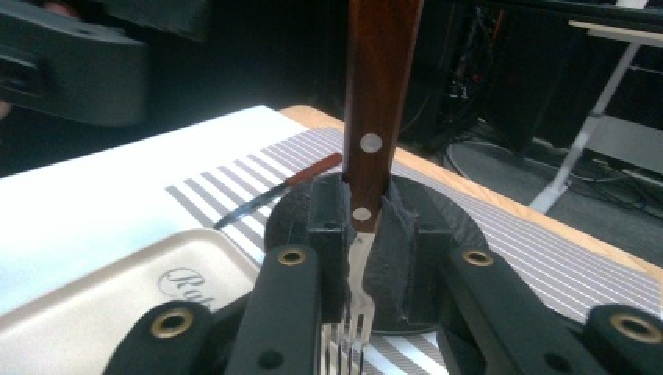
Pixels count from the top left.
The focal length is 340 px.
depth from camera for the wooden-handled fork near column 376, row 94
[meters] Approximately 0.071 meters.
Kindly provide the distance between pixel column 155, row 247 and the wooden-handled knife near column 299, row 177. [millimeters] Around 176 millimeters.
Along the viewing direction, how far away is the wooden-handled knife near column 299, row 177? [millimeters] About 415 millimeters from the camera.
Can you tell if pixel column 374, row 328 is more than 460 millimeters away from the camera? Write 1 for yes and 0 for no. 0
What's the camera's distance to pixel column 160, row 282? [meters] It's 0.284 meters away.
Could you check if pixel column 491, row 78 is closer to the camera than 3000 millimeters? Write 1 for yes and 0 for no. 1
